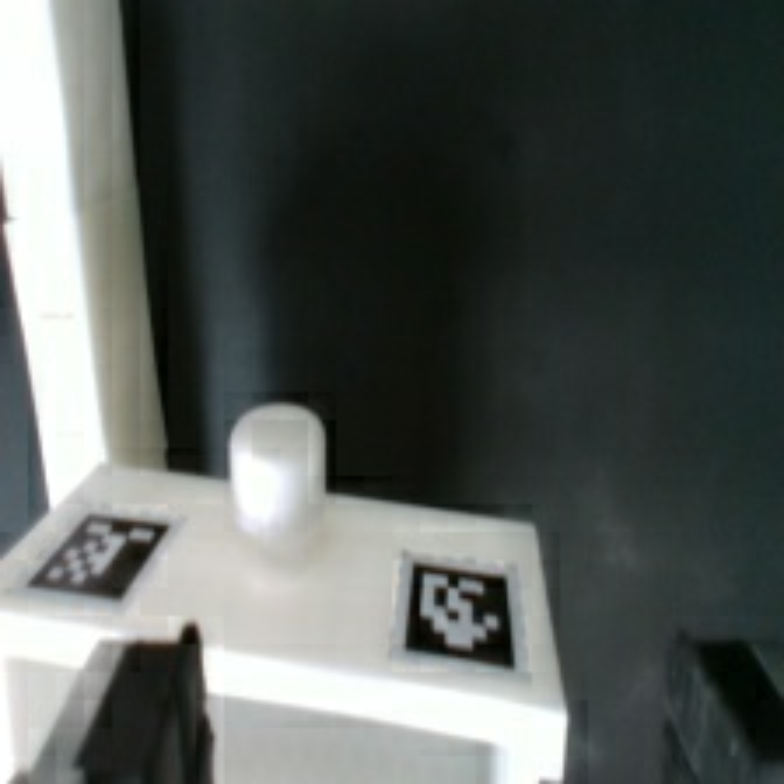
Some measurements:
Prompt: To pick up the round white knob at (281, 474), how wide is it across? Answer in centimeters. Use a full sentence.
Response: Width-wise, the round white knob at (281, 474) comes in at 1.7 centimeters.

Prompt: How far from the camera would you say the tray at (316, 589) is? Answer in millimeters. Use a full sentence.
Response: Along the camera's viewing axis, the tray at (316, 589) is 112 millimeters out.

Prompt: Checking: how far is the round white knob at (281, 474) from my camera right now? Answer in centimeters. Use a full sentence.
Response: The round white knob at (281, 474) has a depth from the camera of 10.3 centimeters.

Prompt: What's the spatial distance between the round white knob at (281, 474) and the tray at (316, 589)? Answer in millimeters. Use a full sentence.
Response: The direct distance between the round white knob at (281, 474) and the tray at (316, 589) works out to 17 millimeters.

